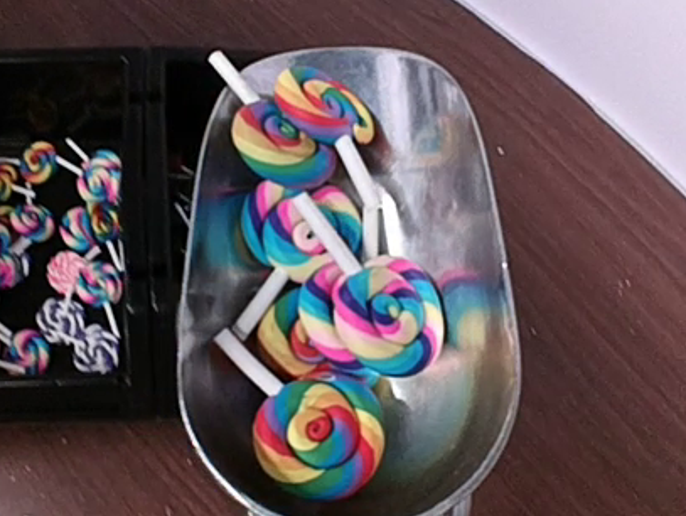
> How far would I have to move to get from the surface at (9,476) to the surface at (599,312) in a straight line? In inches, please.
approx 15.2 in
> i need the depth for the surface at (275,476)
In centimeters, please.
Approximately 9.3 cm.
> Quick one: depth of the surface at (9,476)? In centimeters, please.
Maybe 25.3 cm.
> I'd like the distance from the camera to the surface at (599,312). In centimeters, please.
About 37.6 cm.
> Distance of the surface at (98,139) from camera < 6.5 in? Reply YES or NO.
NO
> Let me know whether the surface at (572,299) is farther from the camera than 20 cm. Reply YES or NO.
YES
